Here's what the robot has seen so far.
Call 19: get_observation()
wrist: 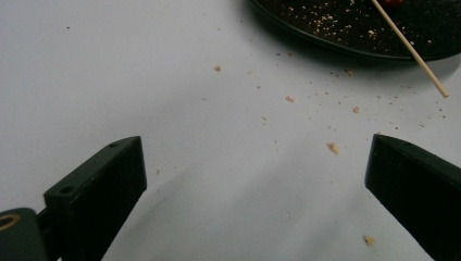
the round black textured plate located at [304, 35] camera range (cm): 16.0
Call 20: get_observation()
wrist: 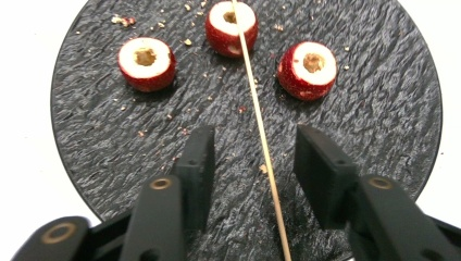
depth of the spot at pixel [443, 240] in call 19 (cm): 6.4
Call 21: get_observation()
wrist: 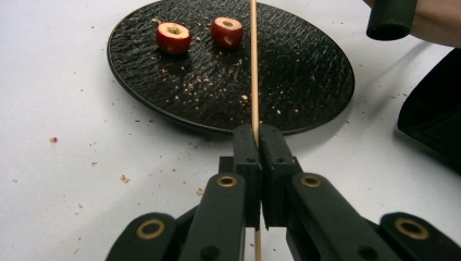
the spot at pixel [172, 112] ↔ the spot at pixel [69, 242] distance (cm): 8.3
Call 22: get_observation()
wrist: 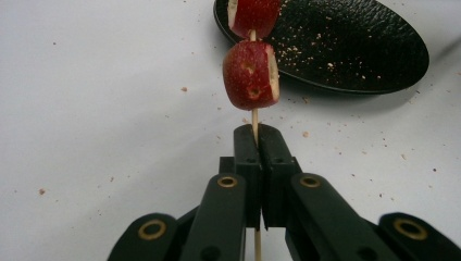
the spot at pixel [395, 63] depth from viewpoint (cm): 21.3
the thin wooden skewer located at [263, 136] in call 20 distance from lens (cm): 12.3
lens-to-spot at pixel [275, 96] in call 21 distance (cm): 18.7
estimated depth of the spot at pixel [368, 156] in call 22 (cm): 16.5
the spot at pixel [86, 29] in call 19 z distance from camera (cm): 18.2
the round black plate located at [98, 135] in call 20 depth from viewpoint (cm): 11.9
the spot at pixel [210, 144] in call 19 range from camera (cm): 13.3
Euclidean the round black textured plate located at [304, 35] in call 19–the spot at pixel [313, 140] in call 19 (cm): 7.3
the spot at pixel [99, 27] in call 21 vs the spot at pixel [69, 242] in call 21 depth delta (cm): 12.5
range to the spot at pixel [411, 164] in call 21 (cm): 17.4
